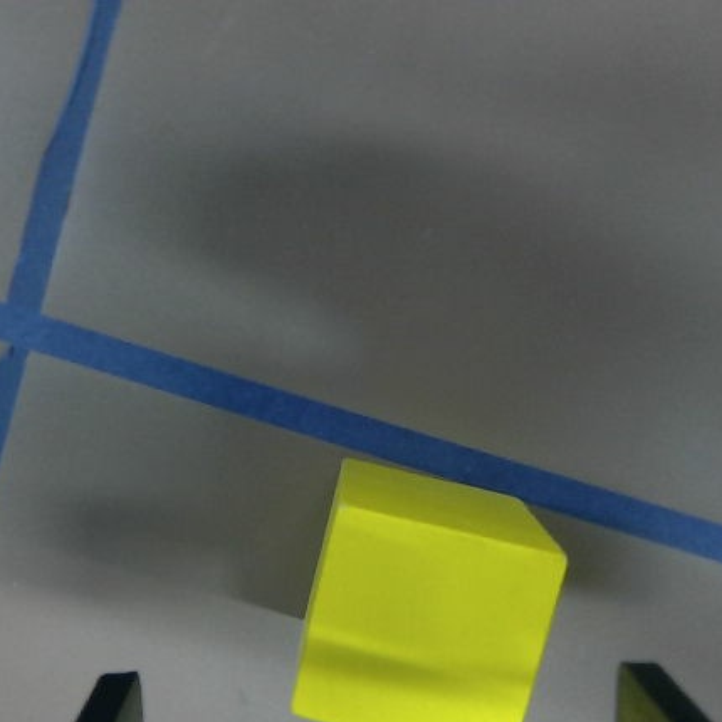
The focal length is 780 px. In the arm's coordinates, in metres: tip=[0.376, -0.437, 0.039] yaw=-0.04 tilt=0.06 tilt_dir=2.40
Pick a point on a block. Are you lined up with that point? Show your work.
Block: at (425, 613)
Where the gripper would land: (373, 685)
Gap right in the picture ≈ 0.010 m
Gap up in the picture ≈ 0.016 m
Picture right, in the arm's axes = (cos(yaw), sin(yaw)) = (cos(-0.04), sin(-0.04)) = (0.999, -0.040)
Picture up, in the arm's axes = (-sin(yaw), cos(yaw)) = (0.040, 0.999)
Move = gap right × picture right + gap up × picture up = 0.010 × (0.999, -0.040) + 0.016 × (0.040, 0.999) = (0.011, 0.016) m
Target = tip + move = (0.376, -0.437) + (0.011, 0.016) = (0.387, -0.421) m
Length of the move = √(0.011² + 0.016²) = 0.019 m
Lined up (within 0.02 m)? 0.019 < 0.02, so yes
